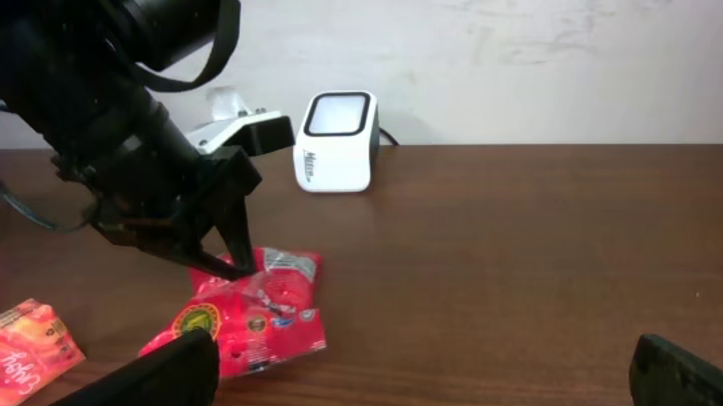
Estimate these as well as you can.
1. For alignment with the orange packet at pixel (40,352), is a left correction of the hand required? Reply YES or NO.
YES.
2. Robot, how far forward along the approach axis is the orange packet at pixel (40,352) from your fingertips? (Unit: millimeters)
About 141 mm.
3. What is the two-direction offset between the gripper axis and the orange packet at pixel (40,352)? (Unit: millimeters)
254 mm to the left; 141 mm down.
